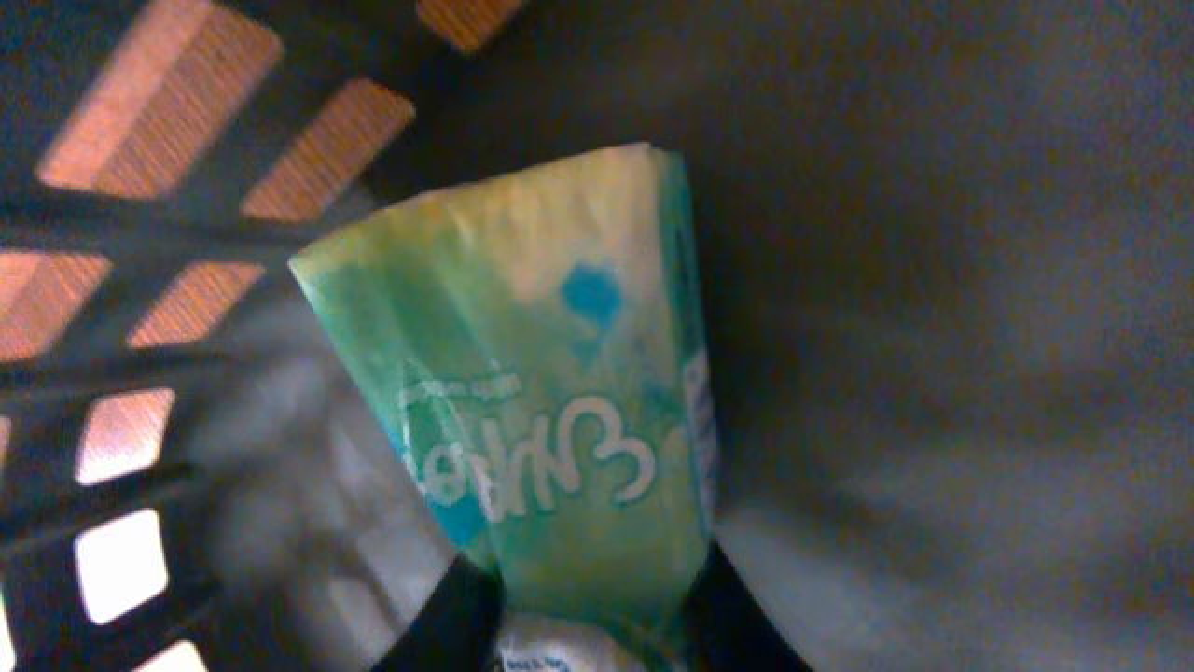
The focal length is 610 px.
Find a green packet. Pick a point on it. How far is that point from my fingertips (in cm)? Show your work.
Where the fingertips would meet: at (593, 552), depth ≈ 9.5 cm
Green packet: at (543, 394), depth ≈ 7.2 cm
Forward = object depth - fingertip depth = 7.2 - 9.5 = -2.3 cm
Right of the fingertips ≈ -0.6 cm
Down from the fingertips ≈ -2.7 cm
Straight-line distance = √(forward² + right² + down²) = √((-2.3)² + (-0.6)² + (-2.7)²) = 3.6 cm
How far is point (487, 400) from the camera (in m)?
0.073
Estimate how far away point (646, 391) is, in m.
0.072
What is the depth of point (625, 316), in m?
0.071
